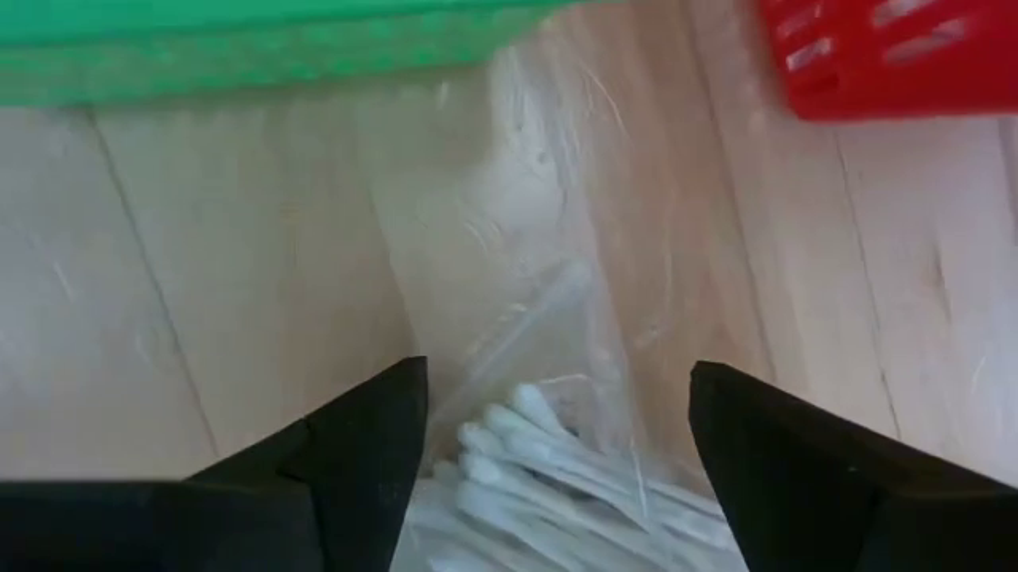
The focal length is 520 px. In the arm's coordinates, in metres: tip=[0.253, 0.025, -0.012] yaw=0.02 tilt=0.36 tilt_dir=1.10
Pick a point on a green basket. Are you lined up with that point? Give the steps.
Green basket: pixel (178, 37)
Spot straight below the gripper: (550, 368)
Gap right in the image ≈ -0.055 m
Gap up in the image ≈ 0.047 m
Image right, in the arm's axes = (cos(yaw), sin(yaw)) = (cos(0.02), sin(0.02)) = (1.000, 0.020)
Image up, in the arm's axes = (-sin(yaw), cos(yaw)) = (-0.020, 1.000)
Move = gap right × image right + gap up × image up = -0.055 × (1.000, 0.020) + 0.047 × (-0.020, 1.000) = (-0.056, 0.046) m
Goal = tip + move = (0.253, 0.025) + (-0.056, 0.046) = (0.197, 0.071) m
Length of the move = √((-0.056)² + 0.046²) = 0.072 m
Lined up (within 0.02 m)? 0.072 ≥ 0.02, so no
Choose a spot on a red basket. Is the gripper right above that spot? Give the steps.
Red basket: pixel (878, 57)
Spot straight below the gripper: (550, 368)
Gap right in the image ≈ 0.053 m
Gap up in the image ≈ 0.061 m
Image right, in the arm's axes = (cos(yaw), sin(yaw)) = (cos(0.02), sin(0.02)) = (1.000, 0.020)
Image up, in the arm's axes = (-sin(yaw), cos(yaw)) = (-0.020, 1.000)
Move = gap right × image right + gap up × image up = 0.053 × (1.000, 0.020) + 0.061 × (-0.020, 1.000) = (0.052, 0.062) m
Goal = tip + move = (0.253, 0.025) + (0.052, 0.062) = (0.305, 0.087) m
Length of the move = √(0.052² + 0.062²) = 0.081 m
Lined up (within 0.02 m)? 0.081 ≥ 0.02, so no
